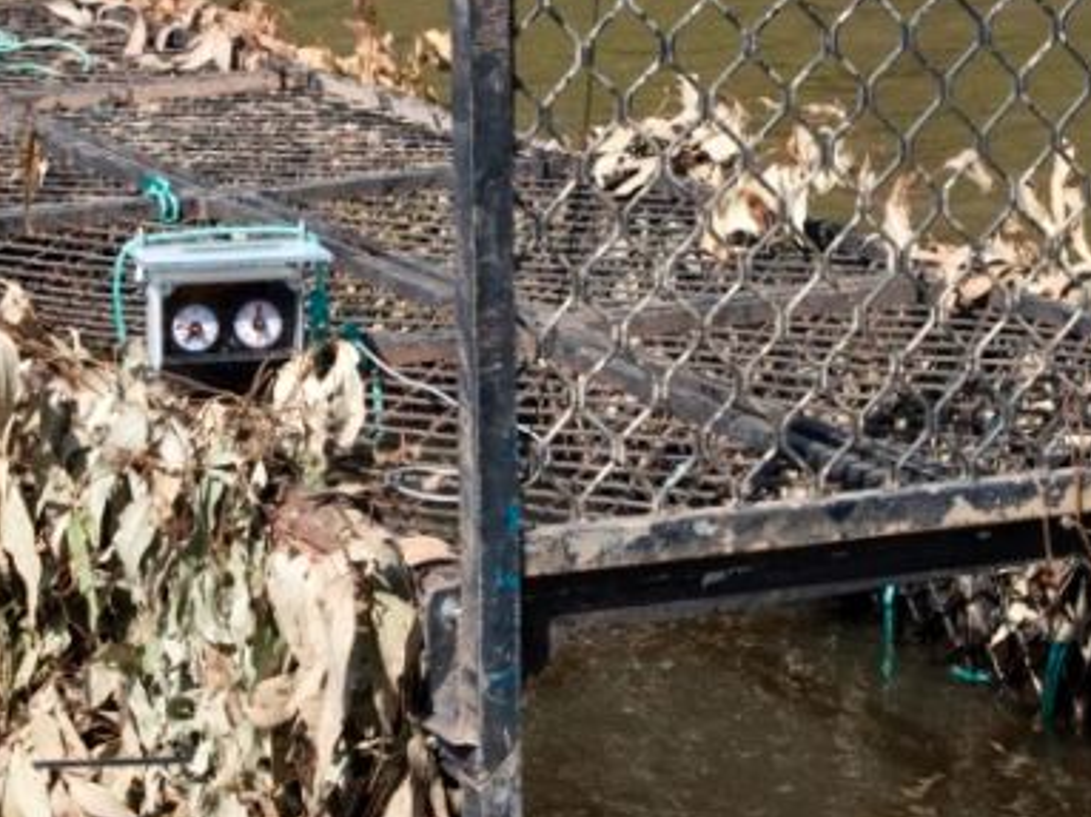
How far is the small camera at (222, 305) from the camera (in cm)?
510.5
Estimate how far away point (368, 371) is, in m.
5.402
